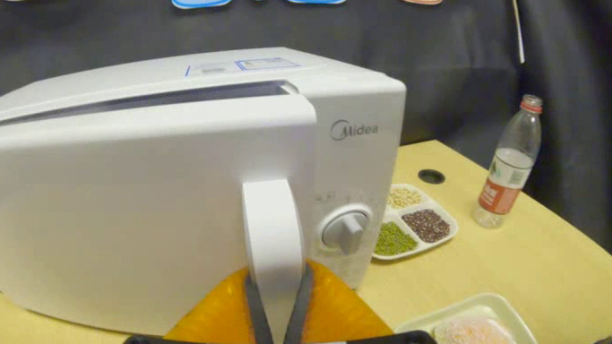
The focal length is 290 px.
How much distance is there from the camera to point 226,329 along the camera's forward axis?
0.08 meters

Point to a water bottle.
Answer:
[506, 164]

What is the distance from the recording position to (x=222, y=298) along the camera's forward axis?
3.99 inches

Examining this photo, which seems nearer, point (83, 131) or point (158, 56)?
point (83, 131)

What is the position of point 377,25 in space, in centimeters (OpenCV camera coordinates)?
(17.1, -36.5, 55.0)

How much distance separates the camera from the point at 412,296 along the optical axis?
30.7cm

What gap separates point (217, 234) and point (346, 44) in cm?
55.5

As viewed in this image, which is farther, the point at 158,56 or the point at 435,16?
the point at 435,16

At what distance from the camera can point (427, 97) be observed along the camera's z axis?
0.65 meters

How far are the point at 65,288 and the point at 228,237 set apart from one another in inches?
6.45

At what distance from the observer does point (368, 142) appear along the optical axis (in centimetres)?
18.1

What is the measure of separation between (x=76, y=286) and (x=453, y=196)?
0.56 metres

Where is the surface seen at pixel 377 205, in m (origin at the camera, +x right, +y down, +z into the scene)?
(0.057, 0.031, 0.223)

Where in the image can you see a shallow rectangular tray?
[514,322]

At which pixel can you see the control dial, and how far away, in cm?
[344, 228], 21.7 cm

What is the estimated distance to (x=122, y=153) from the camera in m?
0.10

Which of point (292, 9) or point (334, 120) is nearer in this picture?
point (334, 120)

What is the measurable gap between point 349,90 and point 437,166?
501mm

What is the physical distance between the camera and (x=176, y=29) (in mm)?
424

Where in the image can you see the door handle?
(273, 241)

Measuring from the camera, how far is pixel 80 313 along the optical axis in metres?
0.17
